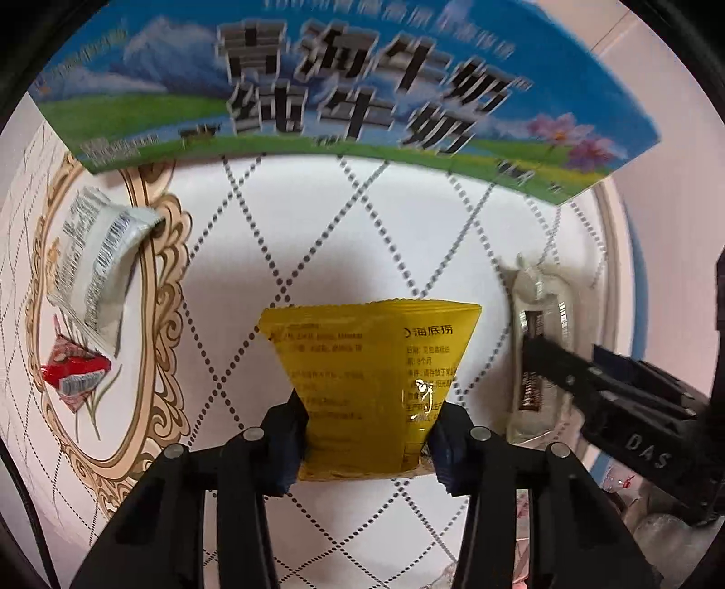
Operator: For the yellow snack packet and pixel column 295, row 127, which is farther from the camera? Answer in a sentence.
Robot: I think pixel column 295, row 127.
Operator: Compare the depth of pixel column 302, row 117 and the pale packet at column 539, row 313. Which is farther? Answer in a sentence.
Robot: I'd go with the pale packet at column 539, row 313.
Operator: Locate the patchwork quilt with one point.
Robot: There isn't a patchwork quilt in this view.
